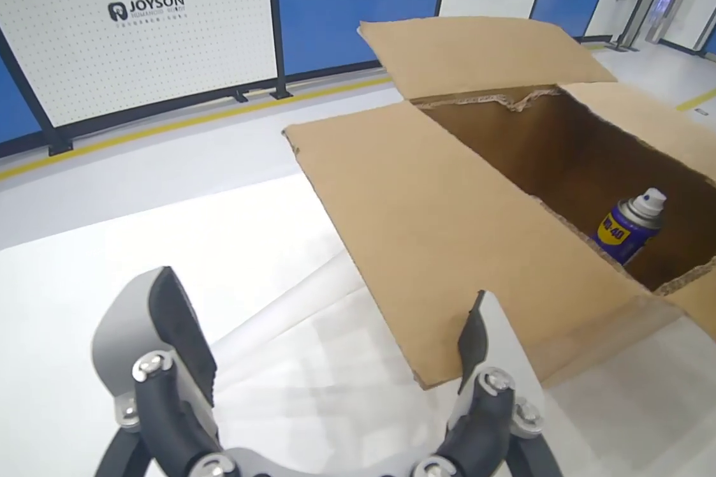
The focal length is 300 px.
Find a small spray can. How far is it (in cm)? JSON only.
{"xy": [634, 220], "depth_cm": 25.8}
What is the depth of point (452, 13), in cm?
241.7
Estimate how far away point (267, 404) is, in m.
0.255
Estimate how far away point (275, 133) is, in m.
1.856
